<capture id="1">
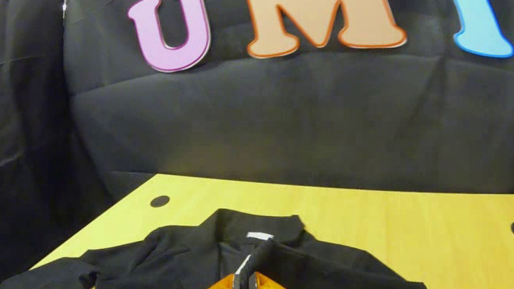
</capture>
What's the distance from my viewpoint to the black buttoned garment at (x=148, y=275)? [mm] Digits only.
344
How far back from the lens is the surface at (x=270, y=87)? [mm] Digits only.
599
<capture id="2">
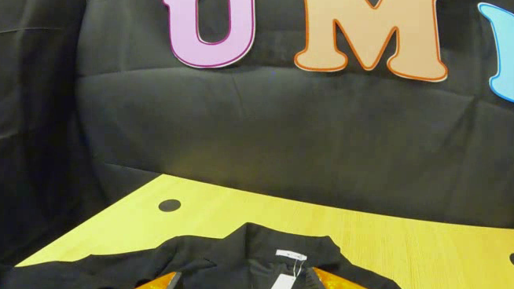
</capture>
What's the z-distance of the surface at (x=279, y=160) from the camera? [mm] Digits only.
639
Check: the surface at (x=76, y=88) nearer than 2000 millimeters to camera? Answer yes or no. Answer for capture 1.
Yes.
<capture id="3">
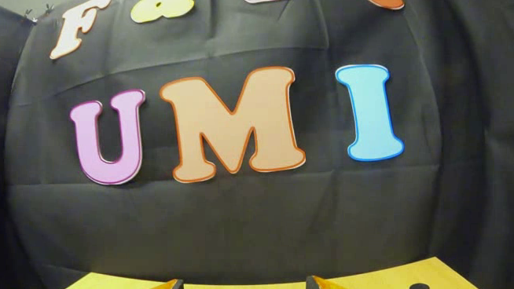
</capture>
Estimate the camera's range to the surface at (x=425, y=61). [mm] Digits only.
672
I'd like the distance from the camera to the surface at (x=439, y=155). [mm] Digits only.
630
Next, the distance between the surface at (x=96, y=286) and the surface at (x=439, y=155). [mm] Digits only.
1116
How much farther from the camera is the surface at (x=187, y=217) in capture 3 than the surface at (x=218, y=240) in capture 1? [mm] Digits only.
214
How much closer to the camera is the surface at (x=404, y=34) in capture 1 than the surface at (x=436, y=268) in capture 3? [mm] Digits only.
83
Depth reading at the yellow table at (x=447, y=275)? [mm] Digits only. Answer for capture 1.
266
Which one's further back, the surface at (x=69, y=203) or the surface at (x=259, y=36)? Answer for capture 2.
surface at (x=69, y=203)
